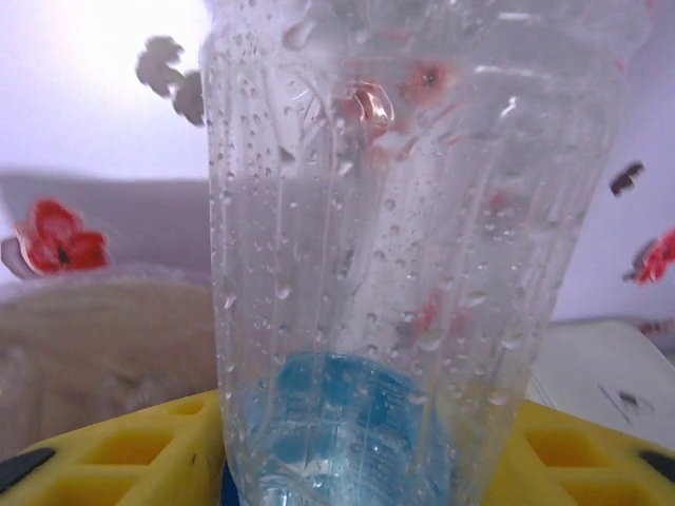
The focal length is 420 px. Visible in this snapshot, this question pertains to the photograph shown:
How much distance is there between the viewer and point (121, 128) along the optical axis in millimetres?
318

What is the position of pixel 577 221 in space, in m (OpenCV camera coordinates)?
(0.277, -0.035, 0.474)

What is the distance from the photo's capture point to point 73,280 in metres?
0.266

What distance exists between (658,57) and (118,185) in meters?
0.497

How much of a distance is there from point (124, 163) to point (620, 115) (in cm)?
46.1

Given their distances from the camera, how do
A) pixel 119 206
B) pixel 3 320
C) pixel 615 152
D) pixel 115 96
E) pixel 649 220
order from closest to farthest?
pixel 3 320
pixel 115 96
pixel 119 206
pixel 615 152
pixel 649 220

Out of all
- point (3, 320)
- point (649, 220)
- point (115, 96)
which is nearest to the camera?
point (3, 320)

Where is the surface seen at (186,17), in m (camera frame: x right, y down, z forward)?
(-0.104, -0.162, 0.283)

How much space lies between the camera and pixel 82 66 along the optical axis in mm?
287

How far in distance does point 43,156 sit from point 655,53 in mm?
533

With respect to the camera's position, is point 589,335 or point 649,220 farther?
point 589,335

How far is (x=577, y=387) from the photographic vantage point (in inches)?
20.33

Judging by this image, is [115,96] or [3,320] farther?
[115,96]

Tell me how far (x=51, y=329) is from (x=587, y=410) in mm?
552

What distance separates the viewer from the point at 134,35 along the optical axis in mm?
283

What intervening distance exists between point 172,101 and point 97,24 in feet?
0.212

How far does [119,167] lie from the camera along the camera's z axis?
1.102 ft

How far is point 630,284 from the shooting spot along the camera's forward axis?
23.19 inches

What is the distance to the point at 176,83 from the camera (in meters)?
0.307

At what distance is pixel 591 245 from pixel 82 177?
561mm

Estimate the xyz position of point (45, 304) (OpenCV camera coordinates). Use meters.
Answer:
(-0.187, 0.033, 0.263)

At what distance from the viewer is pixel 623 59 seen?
0.367m

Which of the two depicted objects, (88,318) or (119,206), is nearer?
(88,318)
